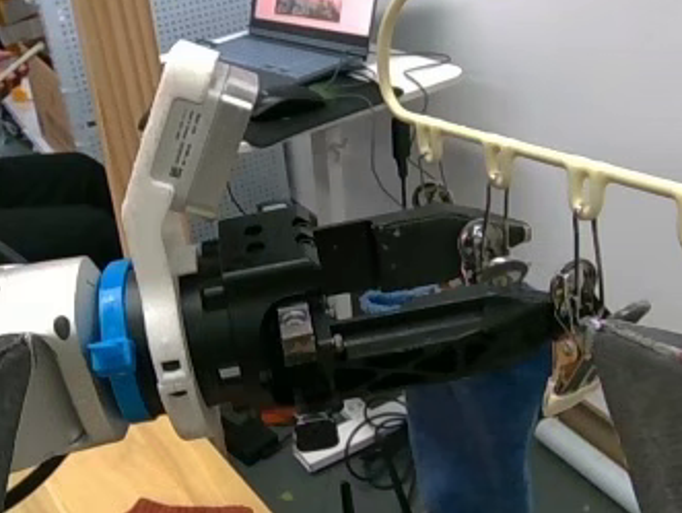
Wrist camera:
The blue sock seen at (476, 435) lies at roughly 10.6 in from the camera.
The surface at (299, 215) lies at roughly 10.0 in from the camera.
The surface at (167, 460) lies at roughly 19.4 in from the camera.
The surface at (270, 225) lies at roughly 9.8 in from the camera.
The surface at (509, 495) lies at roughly 11.2 in from the camera.
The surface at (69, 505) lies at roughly 18.2 in from the camera.
